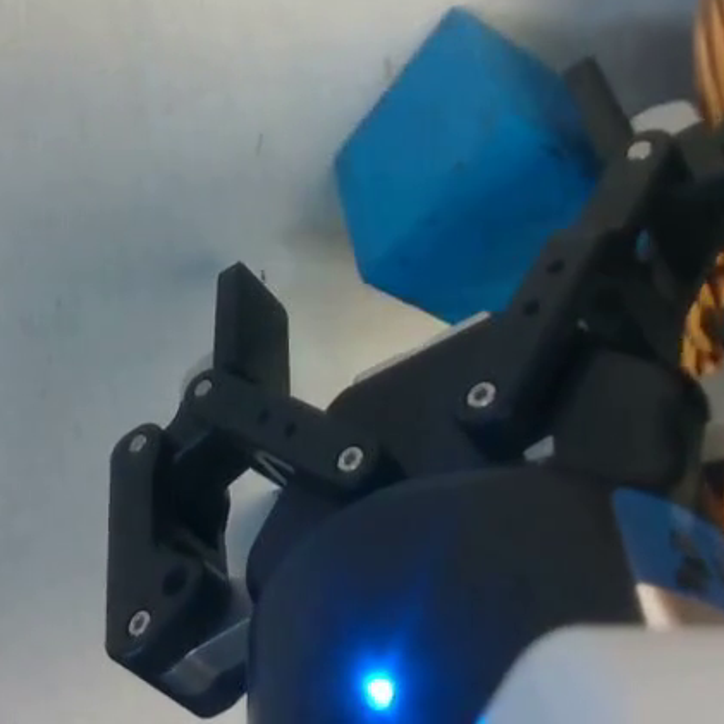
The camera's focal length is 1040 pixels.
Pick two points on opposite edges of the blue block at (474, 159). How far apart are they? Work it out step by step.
Real size ~ 6.8 cm
Endpoints: (375, 286), (548, 66)
Apparent size = sqrt((548 - 375)**2 + (286 - 66)**2) = 280 px
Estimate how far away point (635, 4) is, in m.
0.250
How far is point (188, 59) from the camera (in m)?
0.250
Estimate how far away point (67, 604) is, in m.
0.387
